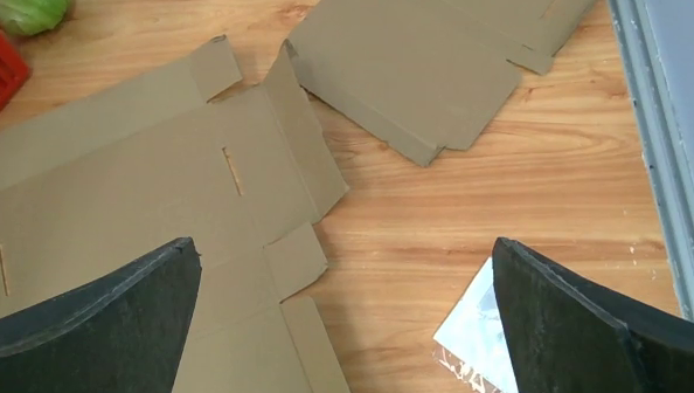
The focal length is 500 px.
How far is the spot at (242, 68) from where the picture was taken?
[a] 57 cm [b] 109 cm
a
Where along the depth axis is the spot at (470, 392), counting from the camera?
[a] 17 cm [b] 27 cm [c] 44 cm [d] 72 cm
c
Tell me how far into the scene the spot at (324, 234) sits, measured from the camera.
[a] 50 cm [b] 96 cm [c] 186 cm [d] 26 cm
a
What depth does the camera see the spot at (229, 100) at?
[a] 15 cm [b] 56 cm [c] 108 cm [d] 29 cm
b
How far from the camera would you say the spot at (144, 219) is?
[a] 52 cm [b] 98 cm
a
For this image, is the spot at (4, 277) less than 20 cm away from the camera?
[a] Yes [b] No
b
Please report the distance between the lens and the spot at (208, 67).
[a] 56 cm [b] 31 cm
a
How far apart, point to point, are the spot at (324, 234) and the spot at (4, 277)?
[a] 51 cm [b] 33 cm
b
